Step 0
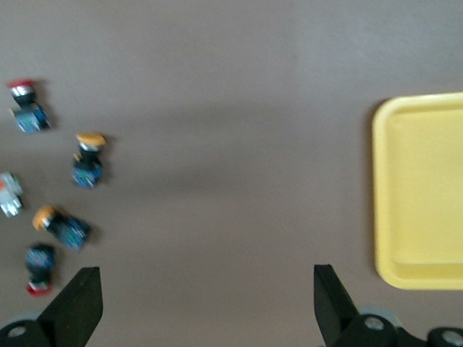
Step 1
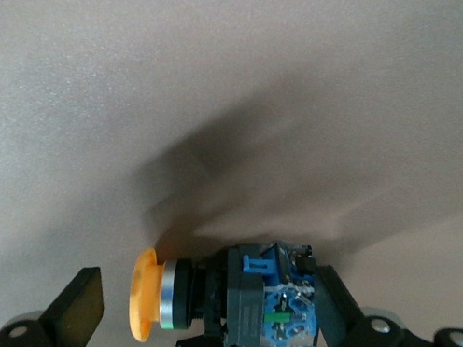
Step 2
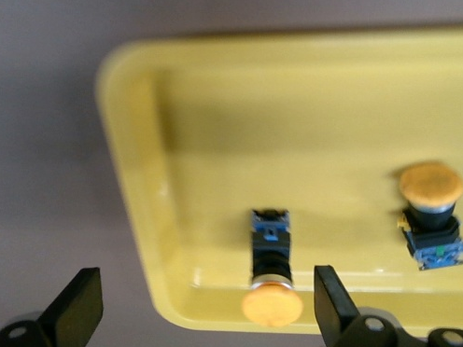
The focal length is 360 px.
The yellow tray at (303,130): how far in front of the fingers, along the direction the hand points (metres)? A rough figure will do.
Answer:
0.09
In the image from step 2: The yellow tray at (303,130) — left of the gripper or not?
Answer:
no
